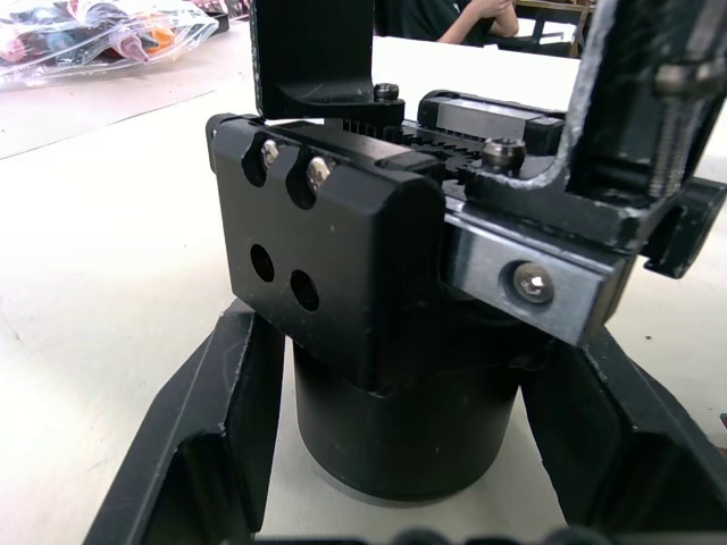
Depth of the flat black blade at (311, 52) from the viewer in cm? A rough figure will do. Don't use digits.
eight centimetres
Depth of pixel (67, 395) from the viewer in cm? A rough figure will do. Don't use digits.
ten centimetres
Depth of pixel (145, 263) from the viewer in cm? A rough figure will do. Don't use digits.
fifteen centimetres
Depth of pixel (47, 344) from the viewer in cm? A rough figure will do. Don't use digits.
twelve centimetres
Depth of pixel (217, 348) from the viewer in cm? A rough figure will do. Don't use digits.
seven centimetres
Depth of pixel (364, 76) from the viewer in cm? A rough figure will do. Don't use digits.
nine centimetres
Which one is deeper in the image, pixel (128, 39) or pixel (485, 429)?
pixel (128, 39)
